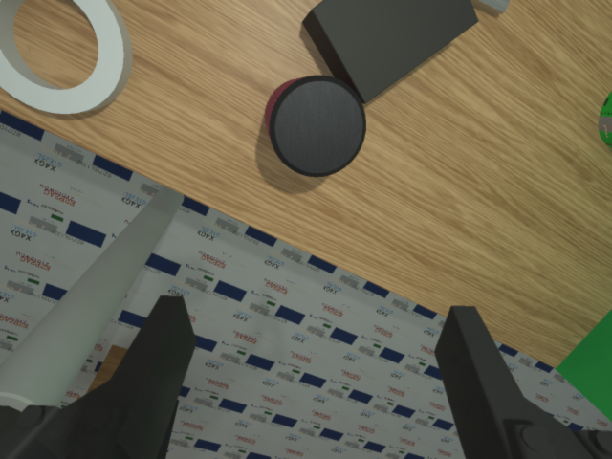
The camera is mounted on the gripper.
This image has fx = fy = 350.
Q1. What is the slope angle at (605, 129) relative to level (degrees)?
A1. 87

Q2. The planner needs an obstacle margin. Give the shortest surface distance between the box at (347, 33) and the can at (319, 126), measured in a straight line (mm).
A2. 12

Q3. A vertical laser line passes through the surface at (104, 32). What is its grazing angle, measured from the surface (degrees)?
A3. 90

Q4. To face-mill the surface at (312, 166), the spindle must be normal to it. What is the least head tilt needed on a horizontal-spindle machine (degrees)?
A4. 90

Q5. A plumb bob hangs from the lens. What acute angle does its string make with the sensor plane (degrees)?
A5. 67

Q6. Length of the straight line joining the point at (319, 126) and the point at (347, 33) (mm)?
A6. 90

